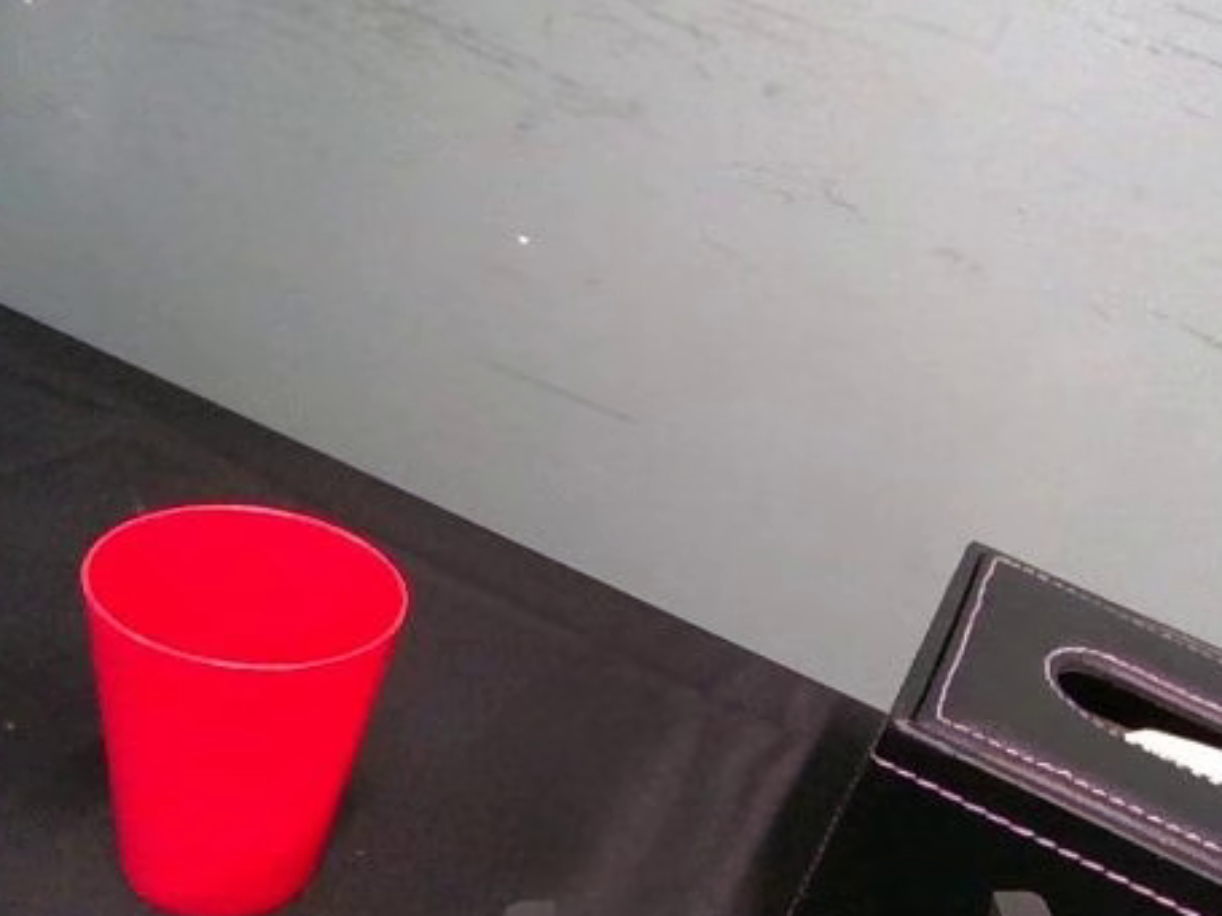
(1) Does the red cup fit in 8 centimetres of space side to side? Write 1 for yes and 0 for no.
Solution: 1
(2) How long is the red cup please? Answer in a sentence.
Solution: In the real world, the longest dimension of the red cup is about 9.3 centimetres.
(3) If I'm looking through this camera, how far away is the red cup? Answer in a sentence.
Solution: The camera sees the red cup at a depth of 26.3 centimetres.
